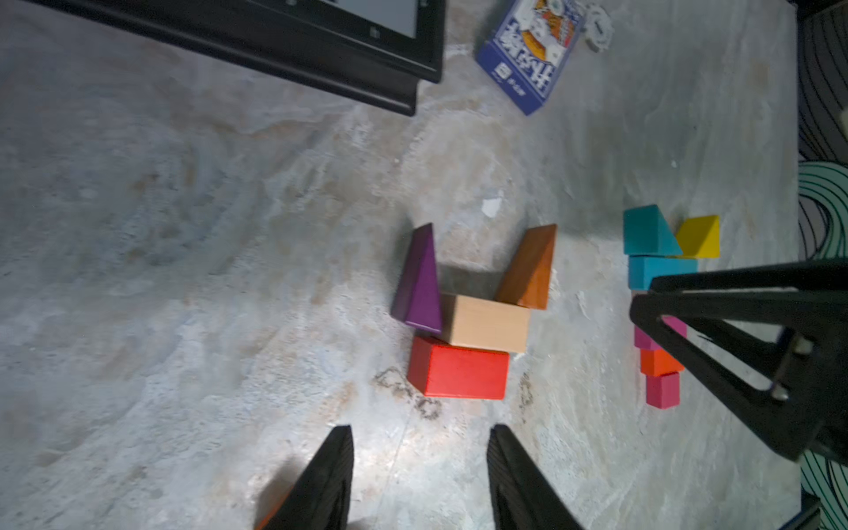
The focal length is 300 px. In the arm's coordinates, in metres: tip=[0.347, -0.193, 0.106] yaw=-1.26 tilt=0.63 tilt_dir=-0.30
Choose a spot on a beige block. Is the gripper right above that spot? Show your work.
Beige block: at (484, 324)
Going straight down, the gripper lands at: (357, 360)
Gap right in the picture ≈ 0.075 m
Gap up in the picture ≈ 0.021 m
Picture right, in the arm's axes = (cos(yaw), sin(yaw)) = (cos(-1.26), sin(-1.26)) = (0.306, -0.952)
Picture up, in the arm's axes = (-sin(yaw), cos(yaw)) = (0.952, 0.306)
Move = gap right × picture right + gap up × picture up = 0.075 × (0.306, -0.952) + 0.021 × (0.952, 0.306) = (0.043, -0.065) m
New position = tip + move = (0.347, -0.193) + (0.043, -0.065) = (0.390, -0.258) m
Length of the move = √(0.043² + (-0.065)²) = 0.078 m
Lined up (within 0.02 m)? 0.078 ≥ 0.02, so no
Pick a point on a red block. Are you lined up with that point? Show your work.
Red block: at (448, 370)
Going straight down, the gripper lands at: (357, 360)
Gap right in the picture ≈ 0.050 m
Gap up in the picture ≈ -0.004 m
Picture right, in the arm's axes = (cos(yaw), sin(yaw)) = (cos(-1.26), sin(-1.26)) = (0.306, -0.952)
Picture up, in the arm's axes = (-sin(yaw), cos(yaw)) = (0.952, 0.306)
Move = gap right × picture right + gap up × picture up = 0.050 × (0.306, -0.952) + (-0.004) × (0.952, 0.306) = (0.011, -0.049) m
New position = tip + move = (0.347, -0.193) + (0.011, -0.049) = (0.358, -0.242) m
Length of the move = √(0.011² + (-0.049)²) = 0.050 m
Lined up (within 0.02 m)? 0.050 ≥ 0.02, so no
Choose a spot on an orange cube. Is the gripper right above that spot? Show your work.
Orange cube: at (658, 363)
Going straight down, the gripper lands at: (357, 360)
Gap right in the picture ≈ 0.286 m
Gap up in the picture ≈ -0.027 m
Picture right, in the arm's axes = (cos(yaw), sin(yaw)) = (cos(-1.26), sin(-1.26)) = (0.306, -0.952)
Picture up, in the arm's axes = (-sin(yaw), cos(yaw)) = (0.952, 0.306)
Move = gap right × picture right + gap up × picture up = 0.286 × (0.306, -0.952) + (-0.027) × (0.952, 0.306) = (0.062, -0.281) m
New position = tip + move = (0.347, -0.193) + (0.062, -0.281) = (0.409, -0.474) m
Length of the move = √(0.062² + (-0.281)²) = 0.288 m
Lined up (within 0.02 m)? 0.288 ≥ 0.02, so no
